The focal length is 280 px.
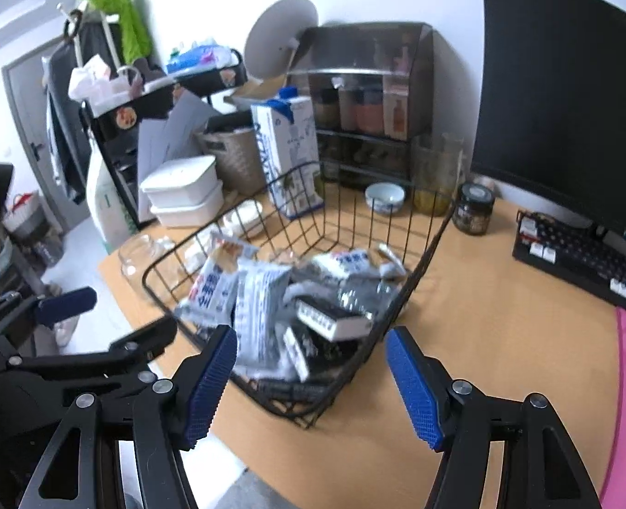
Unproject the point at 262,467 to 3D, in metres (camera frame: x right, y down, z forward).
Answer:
(-0.043, 0.187, 0.196)

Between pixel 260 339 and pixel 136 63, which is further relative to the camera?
pixel 136 63

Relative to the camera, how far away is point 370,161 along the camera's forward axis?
0.456 metres

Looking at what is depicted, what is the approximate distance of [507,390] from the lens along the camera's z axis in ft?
0.690

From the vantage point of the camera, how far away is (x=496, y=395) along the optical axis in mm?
210

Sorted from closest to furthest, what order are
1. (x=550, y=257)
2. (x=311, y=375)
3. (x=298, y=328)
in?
(x=311, y=375) → (x=298, y=328) → (x=550, y=257)

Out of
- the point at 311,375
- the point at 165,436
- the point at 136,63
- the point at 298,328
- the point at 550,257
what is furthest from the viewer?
the point at 136,63

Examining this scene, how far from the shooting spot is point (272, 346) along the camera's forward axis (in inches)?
9.25

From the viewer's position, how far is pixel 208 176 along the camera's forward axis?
1.506ft

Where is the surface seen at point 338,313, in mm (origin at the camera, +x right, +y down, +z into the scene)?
(21, 48, 229)

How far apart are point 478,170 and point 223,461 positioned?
3.161ft

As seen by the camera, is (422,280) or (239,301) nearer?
(239,301)

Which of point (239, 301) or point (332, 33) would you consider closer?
point (239, 301)

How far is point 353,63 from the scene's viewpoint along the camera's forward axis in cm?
38.1

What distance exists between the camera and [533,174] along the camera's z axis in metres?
0.250

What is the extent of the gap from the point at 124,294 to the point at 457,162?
55.3 centimetres

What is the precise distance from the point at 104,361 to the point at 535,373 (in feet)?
1.175

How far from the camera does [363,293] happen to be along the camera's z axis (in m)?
0.255

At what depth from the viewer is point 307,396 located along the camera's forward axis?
0.668 ft

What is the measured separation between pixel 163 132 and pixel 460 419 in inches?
23.54

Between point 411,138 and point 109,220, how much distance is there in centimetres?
57.9

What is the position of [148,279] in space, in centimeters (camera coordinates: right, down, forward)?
(-22.2, 3.4, 33.8)

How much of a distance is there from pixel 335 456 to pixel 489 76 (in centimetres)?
42.6
